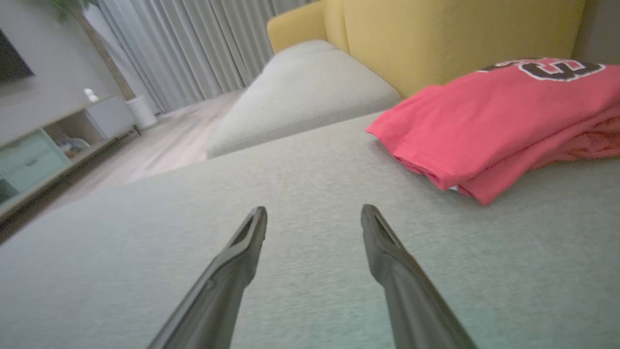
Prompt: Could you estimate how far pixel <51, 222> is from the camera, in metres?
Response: 0.406m

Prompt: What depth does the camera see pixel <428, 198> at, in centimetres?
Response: 20.0cm

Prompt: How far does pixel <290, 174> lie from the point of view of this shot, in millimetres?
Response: 283mm

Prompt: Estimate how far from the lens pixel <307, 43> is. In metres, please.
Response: 2.203m

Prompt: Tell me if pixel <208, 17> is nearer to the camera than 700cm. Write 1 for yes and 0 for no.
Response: 1

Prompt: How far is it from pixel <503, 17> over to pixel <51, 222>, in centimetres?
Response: 90.5cm

